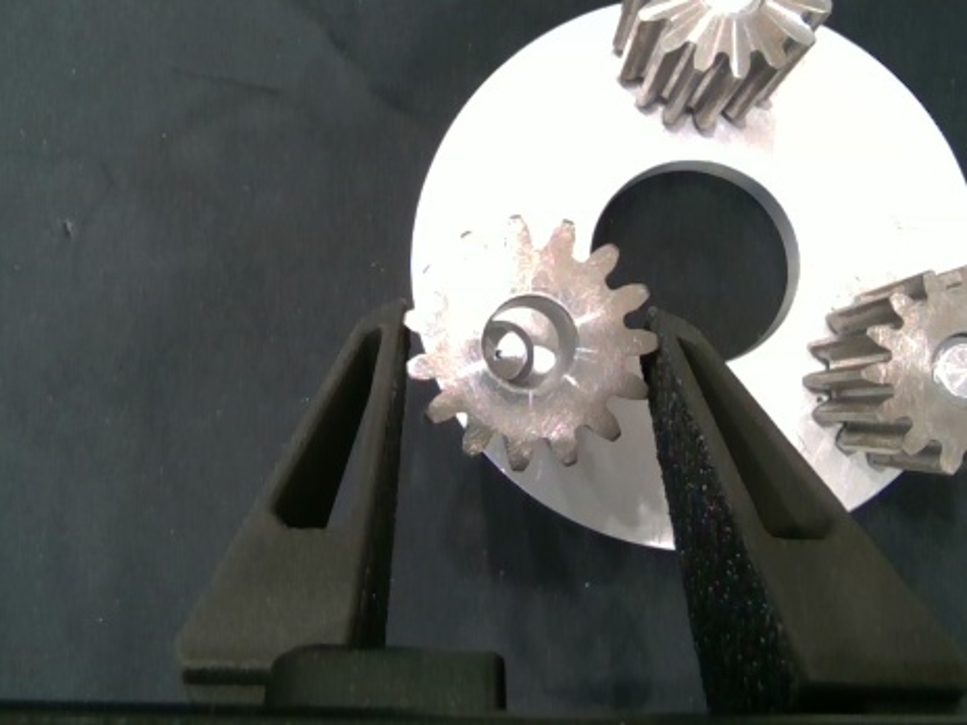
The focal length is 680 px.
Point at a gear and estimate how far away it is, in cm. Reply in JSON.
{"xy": [936, 382], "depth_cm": 13.6}
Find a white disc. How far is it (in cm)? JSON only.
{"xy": [838, 157], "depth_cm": 16.6}
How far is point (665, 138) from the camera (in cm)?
16.8
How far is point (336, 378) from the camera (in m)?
0.097
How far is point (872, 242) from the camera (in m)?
0.164
